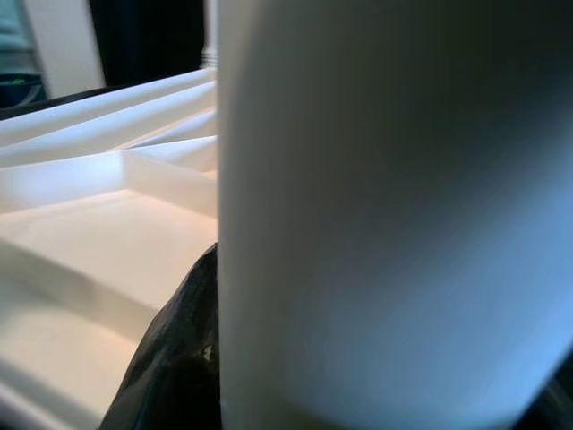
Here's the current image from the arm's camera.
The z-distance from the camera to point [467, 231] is 51 millimeters.
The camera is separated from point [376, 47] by 44 millimeters.
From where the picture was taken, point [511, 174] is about 48 millimeters away.
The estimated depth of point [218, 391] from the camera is 63 millimeters.
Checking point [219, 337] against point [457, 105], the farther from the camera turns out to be point [219, 337].
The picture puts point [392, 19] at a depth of 42 millimeters.
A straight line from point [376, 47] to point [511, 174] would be 25 millimeters long.
